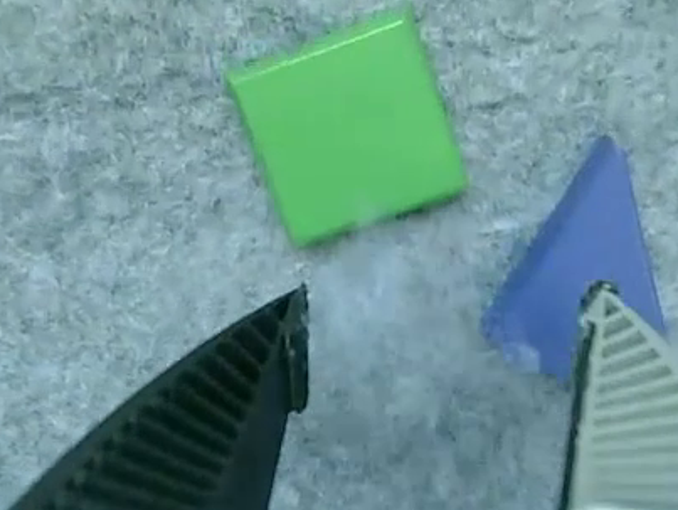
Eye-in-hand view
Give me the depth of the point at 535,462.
About 0.173m.
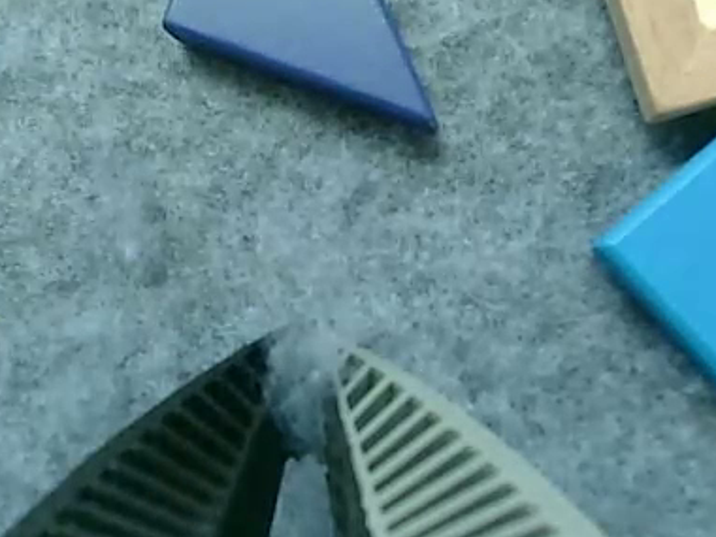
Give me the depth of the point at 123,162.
About 0.141m.
